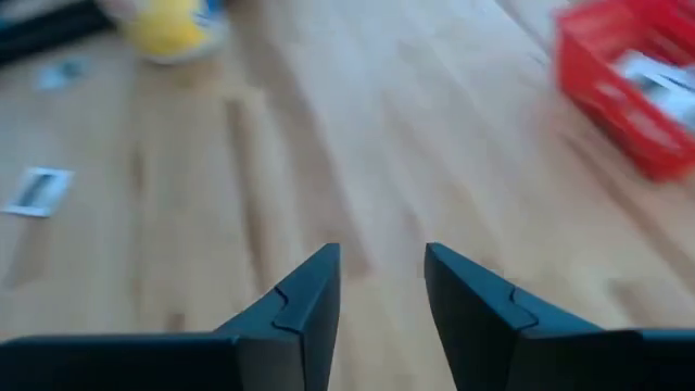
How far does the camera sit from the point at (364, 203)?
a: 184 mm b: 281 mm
b

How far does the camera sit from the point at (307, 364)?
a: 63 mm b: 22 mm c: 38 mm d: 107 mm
a

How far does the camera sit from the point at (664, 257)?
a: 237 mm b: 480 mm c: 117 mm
a

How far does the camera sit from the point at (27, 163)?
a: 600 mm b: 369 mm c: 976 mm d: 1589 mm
b

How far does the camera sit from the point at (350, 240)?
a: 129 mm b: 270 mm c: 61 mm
b

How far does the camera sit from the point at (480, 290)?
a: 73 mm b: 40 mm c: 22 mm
a

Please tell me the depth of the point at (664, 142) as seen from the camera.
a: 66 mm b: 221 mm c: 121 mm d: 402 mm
b

